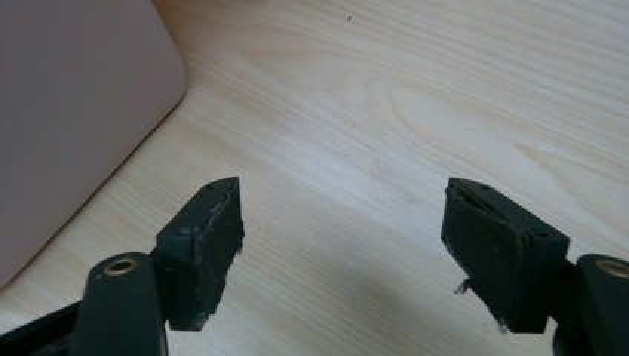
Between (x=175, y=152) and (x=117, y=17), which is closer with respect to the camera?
(x=117, y=17)

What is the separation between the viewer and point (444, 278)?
13.5 centimetres

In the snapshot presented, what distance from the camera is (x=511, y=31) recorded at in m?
0.188

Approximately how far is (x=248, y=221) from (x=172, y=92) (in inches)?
3.04

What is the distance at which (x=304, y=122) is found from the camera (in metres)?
0.167

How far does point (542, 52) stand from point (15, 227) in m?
0.269

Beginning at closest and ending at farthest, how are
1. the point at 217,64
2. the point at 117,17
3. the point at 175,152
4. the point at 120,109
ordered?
the point at 117,17, the point at 120,109, the point at 175,152, the point at 217,64

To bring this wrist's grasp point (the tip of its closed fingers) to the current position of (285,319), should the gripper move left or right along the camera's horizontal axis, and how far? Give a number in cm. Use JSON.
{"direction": "left", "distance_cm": 2.0}

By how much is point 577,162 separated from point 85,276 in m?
0.233

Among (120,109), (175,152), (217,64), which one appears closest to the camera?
(120,109)

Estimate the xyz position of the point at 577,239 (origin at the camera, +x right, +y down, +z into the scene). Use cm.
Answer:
(11.6, 2.7, 14.0)

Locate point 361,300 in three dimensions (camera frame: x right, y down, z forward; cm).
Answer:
(2.0, 5.0, 13.3)

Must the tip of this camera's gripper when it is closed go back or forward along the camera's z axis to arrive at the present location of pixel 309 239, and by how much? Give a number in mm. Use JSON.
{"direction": "forward", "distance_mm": 31}

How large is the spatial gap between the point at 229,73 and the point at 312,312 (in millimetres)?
133

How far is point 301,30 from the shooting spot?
192mm

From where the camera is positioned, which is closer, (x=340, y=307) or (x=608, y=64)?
(x=340, y=307)

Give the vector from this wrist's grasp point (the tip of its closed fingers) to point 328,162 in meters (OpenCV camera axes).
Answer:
(-0.001, -0.016, 0.045)

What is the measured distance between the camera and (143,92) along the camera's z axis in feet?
0.478

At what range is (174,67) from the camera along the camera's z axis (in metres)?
0.156

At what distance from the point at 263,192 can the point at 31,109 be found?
89 mm

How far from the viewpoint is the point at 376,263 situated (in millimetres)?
138

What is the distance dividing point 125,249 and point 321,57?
14.1cm

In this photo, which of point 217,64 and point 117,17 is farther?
point 217,64

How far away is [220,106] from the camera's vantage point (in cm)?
17.3

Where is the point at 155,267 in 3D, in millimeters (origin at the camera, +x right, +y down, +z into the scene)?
(-33, 19, 67)

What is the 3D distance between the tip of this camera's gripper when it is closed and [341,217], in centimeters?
3.6

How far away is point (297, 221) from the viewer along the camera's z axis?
5.76 inches
